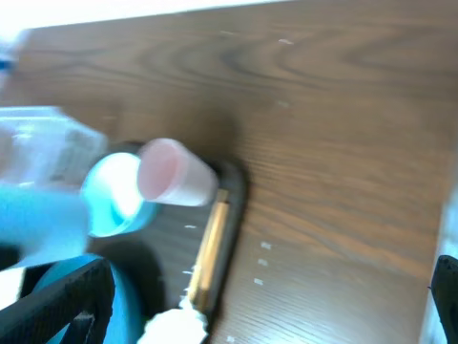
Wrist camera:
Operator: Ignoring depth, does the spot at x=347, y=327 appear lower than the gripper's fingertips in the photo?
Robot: Yes
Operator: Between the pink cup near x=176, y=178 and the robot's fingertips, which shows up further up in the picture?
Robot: The pink cup near x=176, y=178
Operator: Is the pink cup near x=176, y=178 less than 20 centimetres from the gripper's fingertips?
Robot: No
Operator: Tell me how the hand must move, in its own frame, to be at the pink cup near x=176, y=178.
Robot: 11.9 centimetres to the left, 8.8 centimetres down, 25.4 centimetres forward
